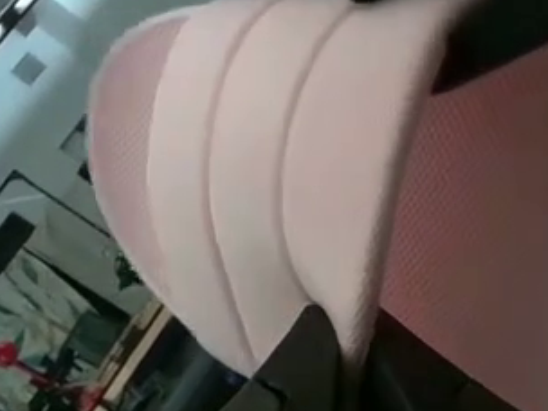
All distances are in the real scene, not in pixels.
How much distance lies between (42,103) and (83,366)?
1759 millimetres

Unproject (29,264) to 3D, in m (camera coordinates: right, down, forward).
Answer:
(-1.480, 0.358, 3.548)

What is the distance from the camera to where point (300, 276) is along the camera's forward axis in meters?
0.118

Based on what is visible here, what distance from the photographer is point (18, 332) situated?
11.281 feet

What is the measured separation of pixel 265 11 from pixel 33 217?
3.774 metres

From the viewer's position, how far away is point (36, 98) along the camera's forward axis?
3.938 metres

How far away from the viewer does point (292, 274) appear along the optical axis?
121 mm

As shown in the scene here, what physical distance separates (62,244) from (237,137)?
374.0cm

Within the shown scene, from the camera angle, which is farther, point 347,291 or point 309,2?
point 309,2

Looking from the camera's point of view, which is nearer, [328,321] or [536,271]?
[328,321]

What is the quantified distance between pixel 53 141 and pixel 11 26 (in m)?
0.749

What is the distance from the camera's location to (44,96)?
3954 mm

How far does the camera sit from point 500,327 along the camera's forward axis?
0.161m

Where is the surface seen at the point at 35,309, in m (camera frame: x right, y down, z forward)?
(-1.431, 0.623, 3.495)

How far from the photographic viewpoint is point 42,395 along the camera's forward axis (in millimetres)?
3445

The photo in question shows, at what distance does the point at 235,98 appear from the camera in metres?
0.134

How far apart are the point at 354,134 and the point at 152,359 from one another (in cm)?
330.2

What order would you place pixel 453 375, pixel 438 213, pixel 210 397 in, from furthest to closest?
pixel 210 397, pixel 438 213, pixel 453 375

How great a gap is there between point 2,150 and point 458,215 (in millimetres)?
4095

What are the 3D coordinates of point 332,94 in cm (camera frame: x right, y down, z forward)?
(1.1, -2.1, 11.0)

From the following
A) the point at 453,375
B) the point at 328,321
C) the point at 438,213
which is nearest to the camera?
the point at 453,375

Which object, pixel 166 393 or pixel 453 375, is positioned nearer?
pixel 453 375

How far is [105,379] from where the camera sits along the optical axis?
3.079 meters
